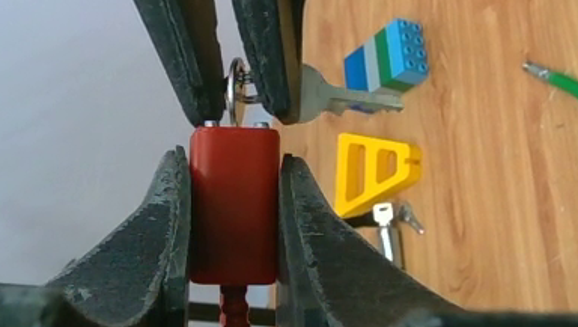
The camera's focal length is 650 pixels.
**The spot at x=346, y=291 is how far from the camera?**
About 3 inches from the camera.

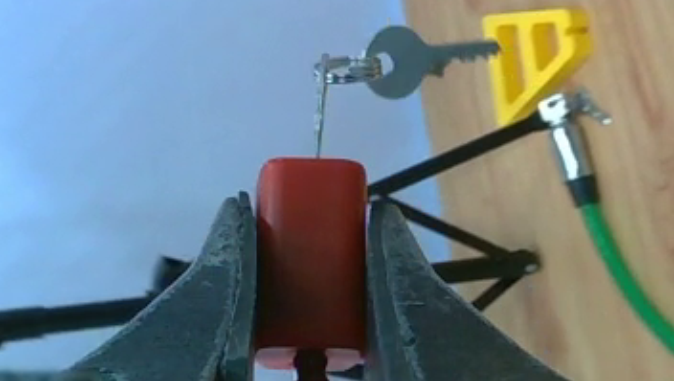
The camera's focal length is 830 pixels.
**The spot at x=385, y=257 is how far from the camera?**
About 5 inches from the camera.

